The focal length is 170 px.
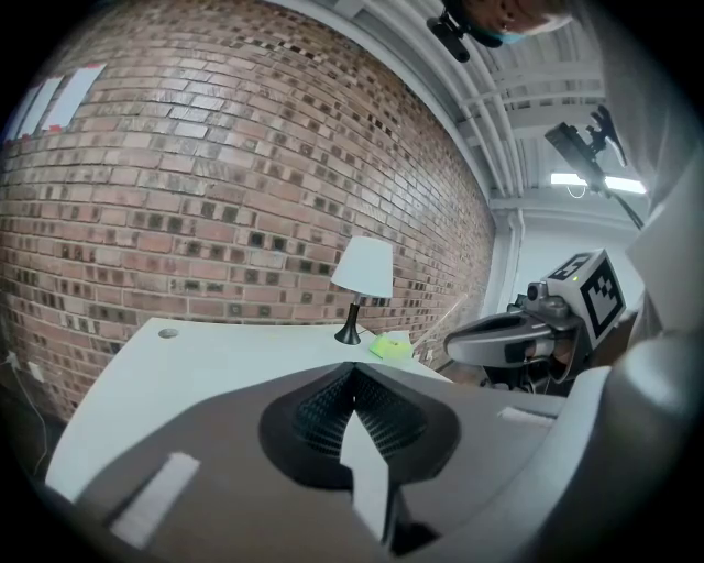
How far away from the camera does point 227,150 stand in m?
0.366

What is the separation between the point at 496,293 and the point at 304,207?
333.1 cm

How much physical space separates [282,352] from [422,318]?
42.35 inches

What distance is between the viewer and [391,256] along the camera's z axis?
1.734ft

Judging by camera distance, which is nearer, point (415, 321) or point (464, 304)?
point (415, 321)

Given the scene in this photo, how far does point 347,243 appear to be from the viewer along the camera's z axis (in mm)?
687

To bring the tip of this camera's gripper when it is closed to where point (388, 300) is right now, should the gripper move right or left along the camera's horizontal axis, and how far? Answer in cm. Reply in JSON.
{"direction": "right", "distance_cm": 20.6}

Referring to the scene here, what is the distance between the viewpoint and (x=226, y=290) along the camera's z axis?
1.504ft

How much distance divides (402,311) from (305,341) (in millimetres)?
687

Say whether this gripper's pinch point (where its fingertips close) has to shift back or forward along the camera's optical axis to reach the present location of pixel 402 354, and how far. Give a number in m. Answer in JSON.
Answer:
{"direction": "forward", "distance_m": 0.378}

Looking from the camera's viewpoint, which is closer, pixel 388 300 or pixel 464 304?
pixel 388 300

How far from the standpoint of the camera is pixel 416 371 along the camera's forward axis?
1.460ft

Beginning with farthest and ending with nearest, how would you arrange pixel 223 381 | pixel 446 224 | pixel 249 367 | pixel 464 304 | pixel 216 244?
pixel 464 304
pixel 446 224
pixel 216 244
pixel 249 367
pixel 223 381

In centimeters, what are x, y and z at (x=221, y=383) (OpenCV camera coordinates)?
(-24.6, 19.6, 24.0)

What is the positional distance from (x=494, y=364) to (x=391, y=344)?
42.6cm

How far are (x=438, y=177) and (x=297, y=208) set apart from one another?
1.084m

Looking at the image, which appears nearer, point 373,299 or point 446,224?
point 373,299

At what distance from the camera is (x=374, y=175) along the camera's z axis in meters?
0.701

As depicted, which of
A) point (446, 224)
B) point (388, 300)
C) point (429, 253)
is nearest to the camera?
point (388, 300)

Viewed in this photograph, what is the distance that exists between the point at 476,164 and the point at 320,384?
2666 millimetres

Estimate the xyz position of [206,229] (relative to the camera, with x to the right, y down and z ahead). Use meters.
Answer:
(-0.431, -0.154, 0.393)

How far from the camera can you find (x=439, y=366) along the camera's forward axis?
66.92 inches

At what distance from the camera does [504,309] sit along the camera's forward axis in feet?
6.929

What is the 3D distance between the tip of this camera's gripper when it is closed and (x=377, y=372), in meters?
0.017

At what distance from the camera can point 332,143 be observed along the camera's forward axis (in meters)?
0.557

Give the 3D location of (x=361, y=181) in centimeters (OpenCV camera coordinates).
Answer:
(4.7, -43.6, 66.8)

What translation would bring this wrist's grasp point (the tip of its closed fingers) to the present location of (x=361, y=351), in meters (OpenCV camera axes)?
(0.027, 0.181, 0.415)
